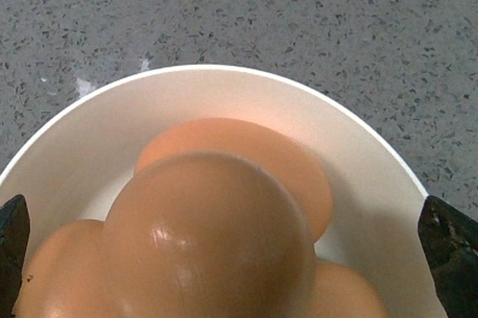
Is the round cream bowl at (70, 171) less than 10 cm away from the gripper tips or not? Return JSON. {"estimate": true}
